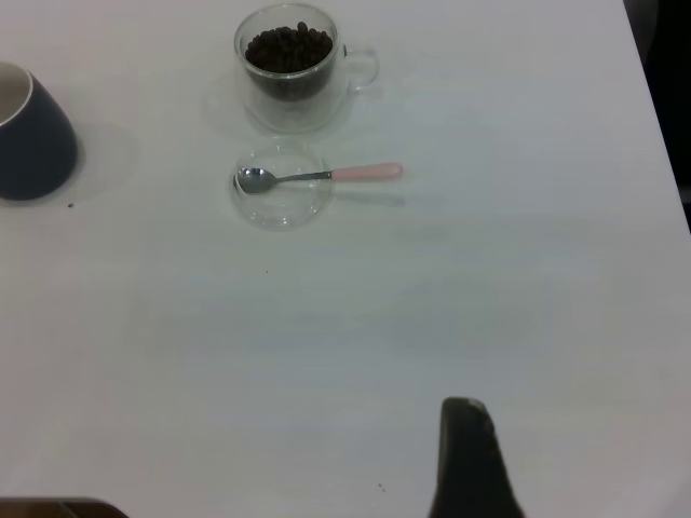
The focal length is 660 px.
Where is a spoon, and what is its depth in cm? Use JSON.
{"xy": [255, 180], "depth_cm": 55.7}
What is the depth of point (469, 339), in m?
0.484
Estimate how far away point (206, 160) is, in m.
0.569
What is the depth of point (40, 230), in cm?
54.1
